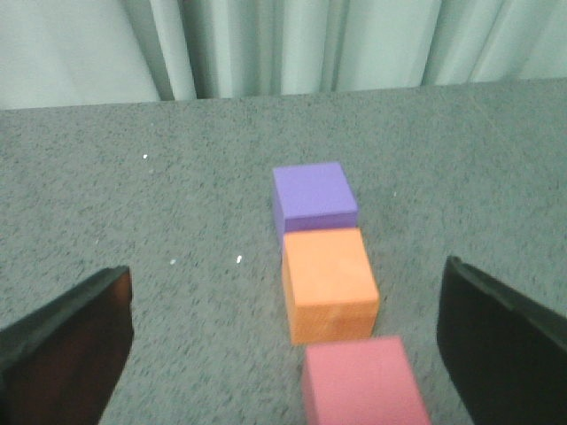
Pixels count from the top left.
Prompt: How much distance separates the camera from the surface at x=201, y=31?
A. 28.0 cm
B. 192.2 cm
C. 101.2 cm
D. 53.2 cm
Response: D

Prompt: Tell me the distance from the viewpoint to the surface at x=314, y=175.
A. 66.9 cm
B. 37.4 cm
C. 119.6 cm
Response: B

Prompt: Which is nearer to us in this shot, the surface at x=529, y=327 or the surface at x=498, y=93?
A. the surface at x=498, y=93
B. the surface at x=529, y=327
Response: B

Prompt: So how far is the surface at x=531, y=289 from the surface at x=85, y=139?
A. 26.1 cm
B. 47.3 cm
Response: B

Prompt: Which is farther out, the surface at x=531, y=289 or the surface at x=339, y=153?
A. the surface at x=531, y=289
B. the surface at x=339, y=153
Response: B

